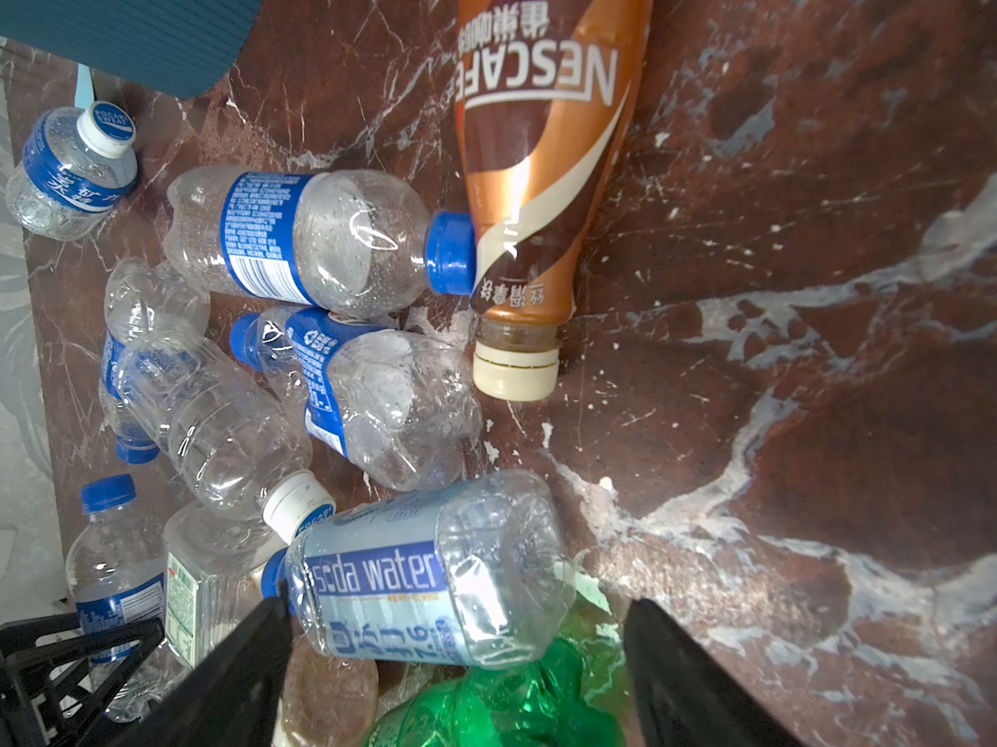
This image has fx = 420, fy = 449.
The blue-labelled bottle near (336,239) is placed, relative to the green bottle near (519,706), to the left in this shot.
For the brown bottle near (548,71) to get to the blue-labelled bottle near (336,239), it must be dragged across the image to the left.
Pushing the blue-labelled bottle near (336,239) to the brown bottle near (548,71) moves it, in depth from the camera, closer
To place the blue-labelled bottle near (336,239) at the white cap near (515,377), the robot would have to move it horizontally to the right in the image.
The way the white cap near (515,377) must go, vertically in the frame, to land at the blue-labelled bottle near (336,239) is up.
